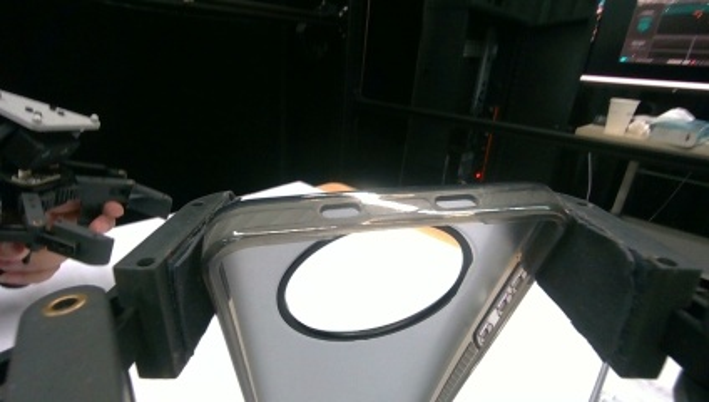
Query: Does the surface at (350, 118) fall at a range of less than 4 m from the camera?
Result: Yes.
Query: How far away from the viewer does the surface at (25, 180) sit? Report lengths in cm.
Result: 27.8
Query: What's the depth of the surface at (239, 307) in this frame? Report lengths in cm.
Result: 8.0
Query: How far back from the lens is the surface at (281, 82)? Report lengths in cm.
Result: 137.4
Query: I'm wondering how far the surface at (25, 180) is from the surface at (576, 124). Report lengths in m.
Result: 1.690
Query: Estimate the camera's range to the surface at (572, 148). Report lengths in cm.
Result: 102.6
